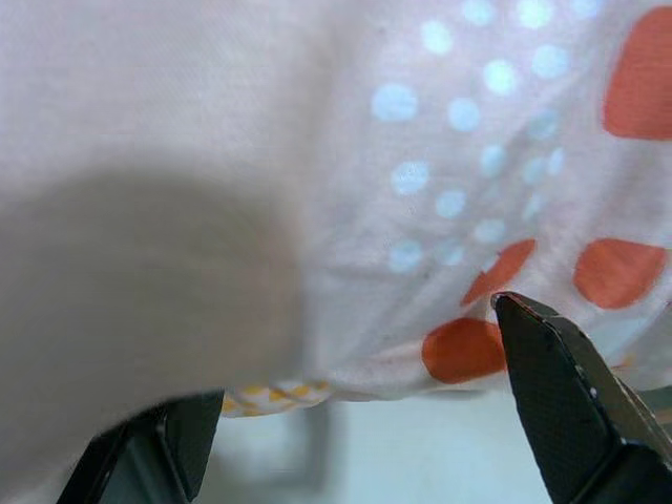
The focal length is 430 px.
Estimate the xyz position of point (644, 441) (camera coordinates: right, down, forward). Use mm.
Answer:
(46, 29, 64)

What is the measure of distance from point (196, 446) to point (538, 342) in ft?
0.24

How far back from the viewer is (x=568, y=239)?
0.12 m

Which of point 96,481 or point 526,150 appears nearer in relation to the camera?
point 96,481

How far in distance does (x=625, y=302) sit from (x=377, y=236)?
0.234ft

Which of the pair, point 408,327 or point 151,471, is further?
point 408,327

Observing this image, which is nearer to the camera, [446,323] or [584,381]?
[584,381]

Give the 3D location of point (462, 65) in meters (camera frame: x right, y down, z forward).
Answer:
(0.024, -0.036, 0.082)

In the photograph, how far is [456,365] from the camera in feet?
0.38

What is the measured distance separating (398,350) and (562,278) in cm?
4.9

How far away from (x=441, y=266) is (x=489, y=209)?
0.02 m

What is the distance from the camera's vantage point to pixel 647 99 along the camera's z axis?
0.09 m

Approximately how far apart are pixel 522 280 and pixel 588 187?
3.1cm

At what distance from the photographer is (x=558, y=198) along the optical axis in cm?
11.6

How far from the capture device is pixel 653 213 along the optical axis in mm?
109

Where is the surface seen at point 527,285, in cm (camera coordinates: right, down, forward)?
(5.2, 0.9, 11.8)

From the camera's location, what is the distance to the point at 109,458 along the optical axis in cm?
6.4

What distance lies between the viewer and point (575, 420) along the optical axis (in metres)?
0.08

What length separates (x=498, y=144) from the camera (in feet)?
0.30

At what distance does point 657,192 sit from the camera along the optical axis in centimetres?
10.4

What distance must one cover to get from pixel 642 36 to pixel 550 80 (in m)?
0.02
